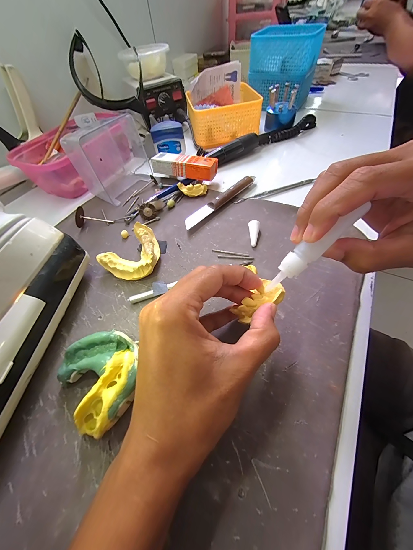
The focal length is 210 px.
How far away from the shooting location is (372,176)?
0.111 meters

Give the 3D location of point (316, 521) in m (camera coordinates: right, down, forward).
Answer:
(0.065, 0.146, 0.122)

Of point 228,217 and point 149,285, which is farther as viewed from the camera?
point 228,217

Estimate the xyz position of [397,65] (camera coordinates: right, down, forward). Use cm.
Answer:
(59.0, -64.9, 64.0)

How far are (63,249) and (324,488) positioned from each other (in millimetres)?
277

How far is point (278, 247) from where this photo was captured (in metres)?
0.249

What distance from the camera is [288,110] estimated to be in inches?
15.59

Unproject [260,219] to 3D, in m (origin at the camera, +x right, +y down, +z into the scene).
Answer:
(0.072, -0.074, 0.278)

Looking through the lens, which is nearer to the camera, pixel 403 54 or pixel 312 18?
pixel 403 54

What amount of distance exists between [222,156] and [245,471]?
0.403m

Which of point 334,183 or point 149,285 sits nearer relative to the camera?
point 334,183

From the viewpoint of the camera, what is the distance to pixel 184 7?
73.4cm

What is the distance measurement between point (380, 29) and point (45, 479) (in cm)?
136.6

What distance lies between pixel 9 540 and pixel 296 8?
1763mm

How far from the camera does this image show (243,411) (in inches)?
6.14

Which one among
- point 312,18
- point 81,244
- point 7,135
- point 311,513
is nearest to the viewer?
point 311,513

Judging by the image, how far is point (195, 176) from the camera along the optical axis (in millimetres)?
319

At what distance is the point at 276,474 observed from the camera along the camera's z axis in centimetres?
13.5

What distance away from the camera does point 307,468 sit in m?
0.135

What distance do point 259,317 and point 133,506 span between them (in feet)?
0.369

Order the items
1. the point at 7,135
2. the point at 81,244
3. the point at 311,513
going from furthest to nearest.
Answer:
the point at 7,135
the point at 81,244
the point at 311,513

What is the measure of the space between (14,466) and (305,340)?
24.2cm

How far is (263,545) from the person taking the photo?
0.119m
